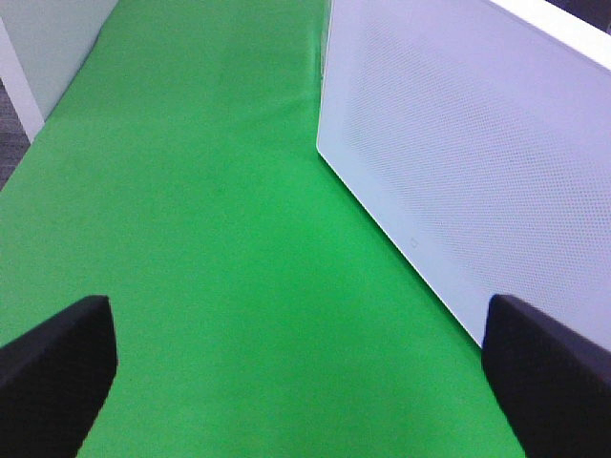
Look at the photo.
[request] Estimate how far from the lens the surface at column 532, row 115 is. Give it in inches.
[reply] 10.0 in.
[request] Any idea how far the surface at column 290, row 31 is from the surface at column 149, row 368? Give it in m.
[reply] 0.496 m.
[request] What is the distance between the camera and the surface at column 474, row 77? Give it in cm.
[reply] 28.0 cm.
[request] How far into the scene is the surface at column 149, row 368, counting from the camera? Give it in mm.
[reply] 354 mm.
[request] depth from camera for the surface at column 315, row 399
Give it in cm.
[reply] 34.2 cm.
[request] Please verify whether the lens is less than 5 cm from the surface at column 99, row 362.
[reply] Nope.
